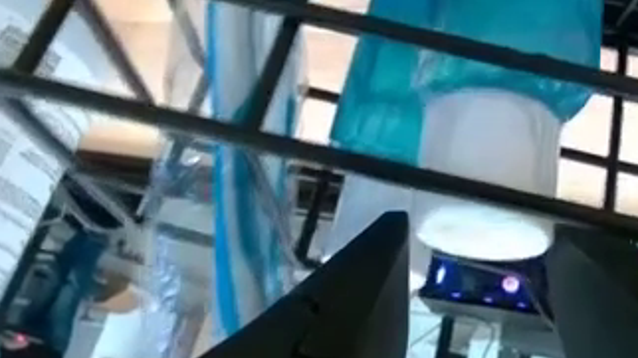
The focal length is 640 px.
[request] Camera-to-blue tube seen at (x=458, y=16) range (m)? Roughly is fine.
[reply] 0.11m
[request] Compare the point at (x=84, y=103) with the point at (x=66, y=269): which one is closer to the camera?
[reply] the point at (x=84, y=103)
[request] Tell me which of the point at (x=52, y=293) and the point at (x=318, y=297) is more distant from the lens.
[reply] the point at (x=52, y=293)
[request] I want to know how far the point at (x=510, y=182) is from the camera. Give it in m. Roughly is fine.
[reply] 0.09m
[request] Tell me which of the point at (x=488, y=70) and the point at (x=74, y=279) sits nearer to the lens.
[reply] the point at (x=488, y=70)
